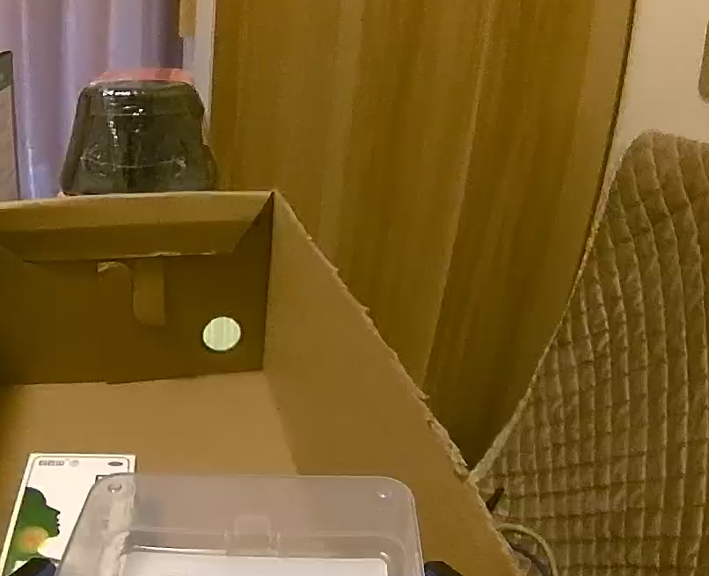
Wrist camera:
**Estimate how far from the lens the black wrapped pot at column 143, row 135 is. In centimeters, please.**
Maybe 46.0 centimeters.

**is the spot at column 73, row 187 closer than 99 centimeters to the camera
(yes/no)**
yes

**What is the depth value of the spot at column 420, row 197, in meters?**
Maybe 0.782 meters.

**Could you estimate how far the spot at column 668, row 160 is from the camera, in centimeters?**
Maybe 64.4 centimeters.

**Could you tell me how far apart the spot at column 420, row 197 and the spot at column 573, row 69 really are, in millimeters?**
Roughly 259 millimeters in a straight line.

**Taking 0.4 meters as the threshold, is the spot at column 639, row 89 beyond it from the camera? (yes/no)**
yes

